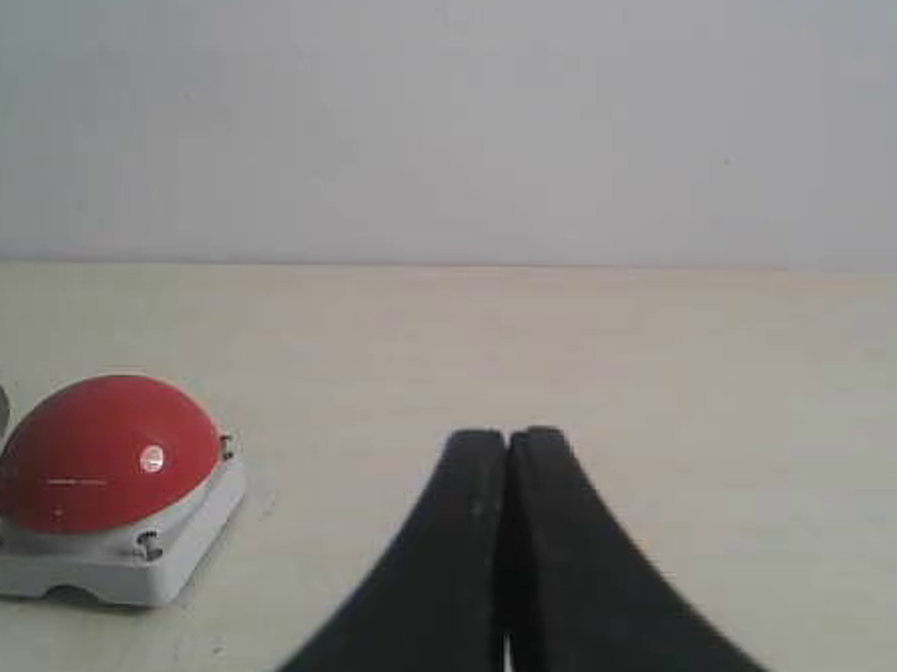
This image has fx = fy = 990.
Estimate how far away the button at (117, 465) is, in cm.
40.1
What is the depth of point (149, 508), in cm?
40.1
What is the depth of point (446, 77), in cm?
66.9
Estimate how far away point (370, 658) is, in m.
0.071
